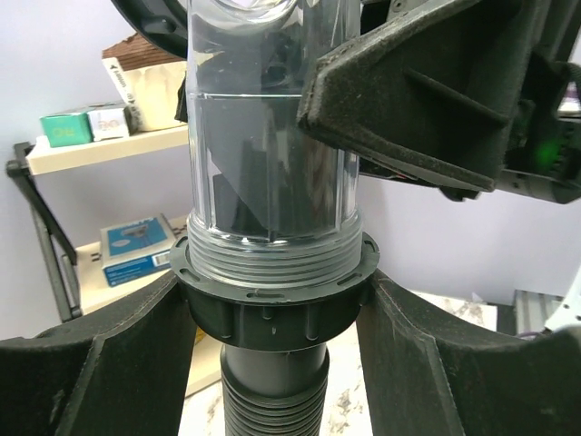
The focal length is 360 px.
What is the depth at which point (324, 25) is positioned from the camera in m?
0.087

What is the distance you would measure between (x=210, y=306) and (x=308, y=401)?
57 mm

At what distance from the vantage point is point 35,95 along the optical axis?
601 mm

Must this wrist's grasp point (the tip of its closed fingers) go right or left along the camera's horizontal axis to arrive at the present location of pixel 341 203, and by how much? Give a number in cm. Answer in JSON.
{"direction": "right", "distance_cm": 2.0}

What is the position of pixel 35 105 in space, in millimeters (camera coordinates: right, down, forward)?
(-441, -200, 603)

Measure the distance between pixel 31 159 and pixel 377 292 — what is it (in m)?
0.449

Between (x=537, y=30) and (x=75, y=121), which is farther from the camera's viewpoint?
(x=75, y=121)

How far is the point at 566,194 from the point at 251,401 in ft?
0.716

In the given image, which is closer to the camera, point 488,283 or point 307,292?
point 307,292

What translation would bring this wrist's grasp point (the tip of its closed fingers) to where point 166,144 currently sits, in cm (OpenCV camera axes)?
(-16.3, -12.2, 32.5)

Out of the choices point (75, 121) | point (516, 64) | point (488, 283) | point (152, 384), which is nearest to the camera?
point (152, 384)

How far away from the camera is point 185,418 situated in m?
0.567

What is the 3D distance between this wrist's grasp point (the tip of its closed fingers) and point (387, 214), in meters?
0.694

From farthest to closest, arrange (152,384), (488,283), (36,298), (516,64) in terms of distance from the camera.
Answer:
1. (488,283)
2. (36,298)
3. (516,64)
4. (152,384)

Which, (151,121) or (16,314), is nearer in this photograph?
(151,121)

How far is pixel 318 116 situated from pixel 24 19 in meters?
0.735

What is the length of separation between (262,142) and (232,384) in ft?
0.281

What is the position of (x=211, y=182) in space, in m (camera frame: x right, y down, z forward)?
(-0.022, -0.011, 0.096)

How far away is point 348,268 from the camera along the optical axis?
0.107 m

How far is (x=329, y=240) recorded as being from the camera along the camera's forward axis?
100 mm

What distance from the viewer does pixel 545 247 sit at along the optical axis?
0.681 m

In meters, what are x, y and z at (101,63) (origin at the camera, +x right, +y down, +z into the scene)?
(-0.371, -0.308, 0.680)

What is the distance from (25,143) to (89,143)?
0.707ft

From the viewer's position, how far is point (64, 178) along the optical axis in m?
0.655

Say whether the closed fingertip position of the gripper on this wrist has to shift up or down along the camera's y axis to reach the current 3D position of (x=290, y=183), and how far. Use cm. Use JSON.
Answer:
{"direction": "up", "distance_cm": 2.9}

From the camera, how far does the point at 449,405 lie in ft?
0.198

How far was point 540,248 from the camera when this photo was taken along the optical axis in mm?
685
